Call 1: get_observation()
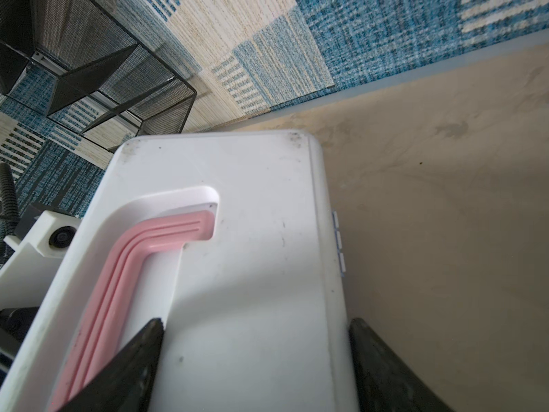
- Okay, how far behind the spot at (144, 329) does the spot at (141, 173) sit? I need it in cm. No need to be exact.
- 4cm.
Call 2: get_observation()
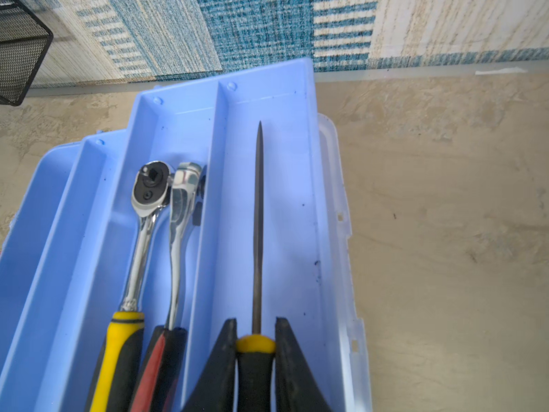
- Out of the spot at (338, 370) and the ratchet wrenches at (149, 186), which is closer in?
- The spot at (338, 370).
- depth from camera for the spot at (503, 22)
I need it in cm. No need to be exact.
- 26cm.
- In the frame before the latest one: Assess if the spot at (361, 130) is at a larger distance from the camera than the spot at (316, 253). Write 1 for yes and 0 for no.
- 1
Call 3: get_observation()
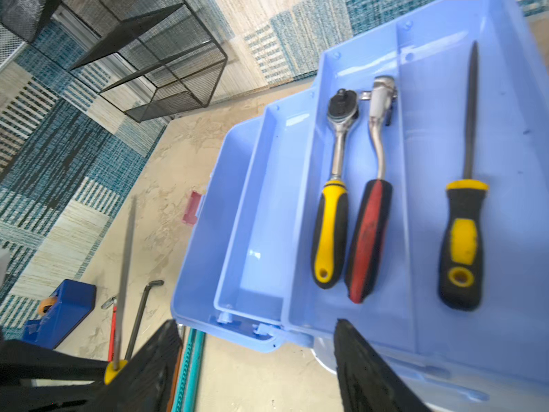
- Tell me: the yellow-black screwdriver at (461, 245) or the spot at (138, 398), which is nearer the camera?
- The spot at (138, 398).
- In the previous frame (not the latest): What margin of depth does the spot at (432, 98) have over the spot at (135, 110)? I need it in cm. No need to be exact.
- 11cm.
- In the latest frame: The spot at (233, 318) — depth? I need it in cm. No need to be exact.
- 19cm.
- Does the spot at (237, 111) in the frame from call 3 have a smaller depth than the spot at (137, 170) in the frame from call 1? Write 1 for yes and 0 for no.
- 0
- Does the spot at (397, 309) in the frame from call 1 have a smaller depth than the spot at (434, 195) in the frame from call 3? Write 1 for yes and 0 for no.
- 0
